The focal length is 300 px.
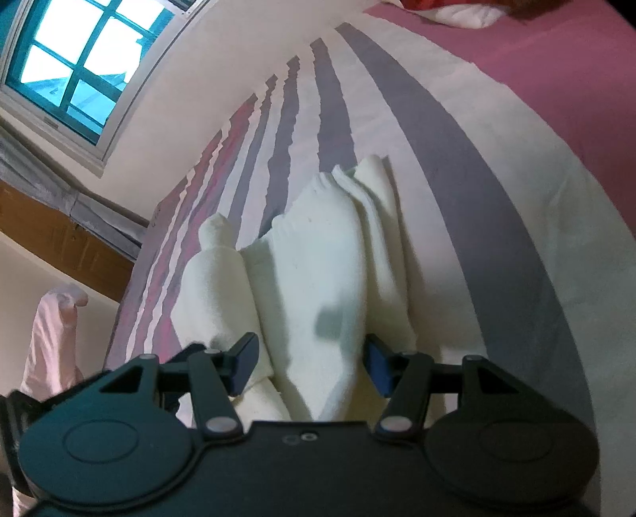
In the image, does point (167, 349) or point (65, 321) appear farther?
point (65, 321)

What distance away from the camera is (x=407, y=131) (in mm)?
246

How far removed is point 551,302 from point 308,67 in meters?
0.759

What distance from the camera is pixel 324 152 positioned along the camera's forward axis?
13.18 inches

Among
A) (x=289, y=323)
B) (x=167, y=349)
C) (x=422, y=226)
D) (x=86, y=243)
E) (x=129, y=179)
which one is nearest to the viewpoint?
(x=422, y=226)

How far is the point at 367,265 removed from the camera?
0.184m

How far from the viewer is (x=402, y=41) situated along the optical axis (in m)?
0.356

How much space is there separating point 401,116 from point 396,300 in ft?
0.675

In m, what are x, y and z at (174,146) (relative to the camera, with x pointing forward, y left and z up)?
(1.081, 0.587, 0.520)

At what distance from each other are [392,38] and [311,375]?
535 millimetres

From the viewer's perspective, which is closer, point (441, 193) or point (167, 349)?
point (441, 193)

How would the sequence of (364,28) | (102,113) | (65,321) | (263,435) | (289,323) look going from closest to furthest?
(263,435) → (289,323) → (364,28) → (65,321) → (102,113)

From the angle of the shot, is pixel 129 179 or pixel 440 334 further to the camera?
pixel 129 179

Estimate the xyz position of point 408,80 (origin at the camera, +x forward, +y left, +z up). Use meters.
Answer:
(0.287, -0.116, 0.226)

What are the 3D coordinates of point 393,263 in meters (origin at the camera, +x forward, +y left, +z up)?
(0.184, -0.052, 0.004)

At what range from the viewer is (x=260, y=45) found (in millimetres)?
790

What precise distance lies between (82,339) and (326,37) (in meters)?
2.392

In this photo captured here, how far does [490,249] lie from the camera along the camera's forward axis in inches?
5.84

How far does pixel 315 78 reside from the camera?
0.534 m

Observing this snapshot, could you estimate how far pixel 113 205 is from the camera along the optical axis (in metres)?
1.275

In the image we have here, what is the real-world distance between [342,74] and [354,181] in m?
0.351

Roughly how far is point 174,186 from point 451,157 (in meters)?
1.307

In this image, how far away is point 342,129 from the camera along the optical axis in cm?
33.5
